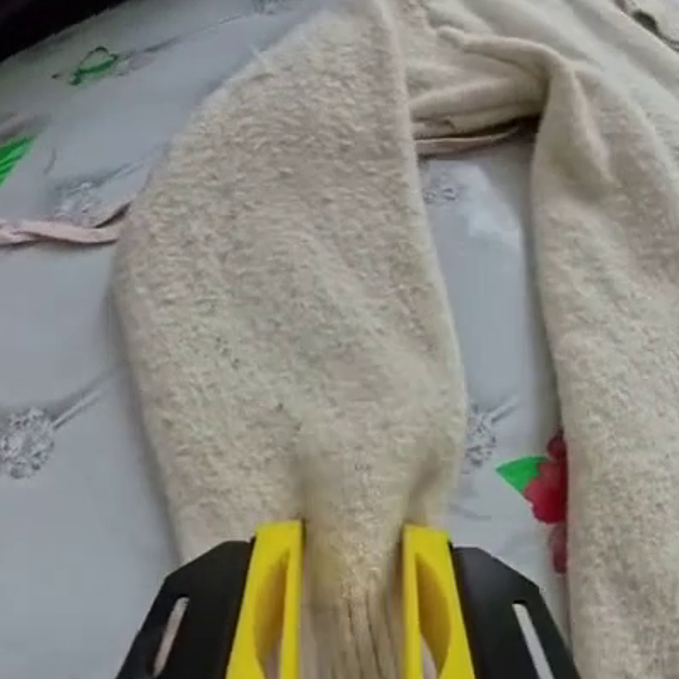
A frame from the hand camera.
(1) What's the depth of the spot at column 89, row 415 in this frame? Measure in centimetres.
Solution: Roughly 18.7 centimetres.
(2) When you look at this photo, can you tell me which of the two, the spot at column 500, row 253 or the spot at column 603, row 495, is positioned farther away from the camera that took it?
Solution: The spot at column 500, row 253.
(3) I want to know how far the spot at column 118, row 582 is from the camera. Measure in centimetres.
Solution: Roughly 15.5 centimetres.
